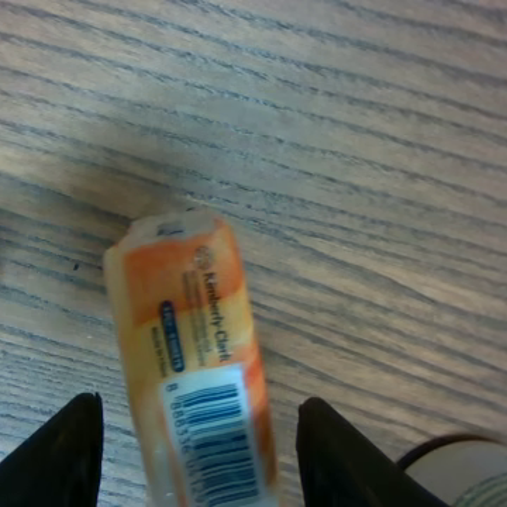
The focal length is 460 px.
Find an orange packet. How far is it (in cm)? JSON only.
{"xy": [195, 372], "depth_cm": 8.2}
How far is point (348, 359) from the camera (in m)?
0.147
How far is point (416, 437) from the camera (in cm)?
15.4
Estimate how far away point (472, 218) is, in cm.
14.7
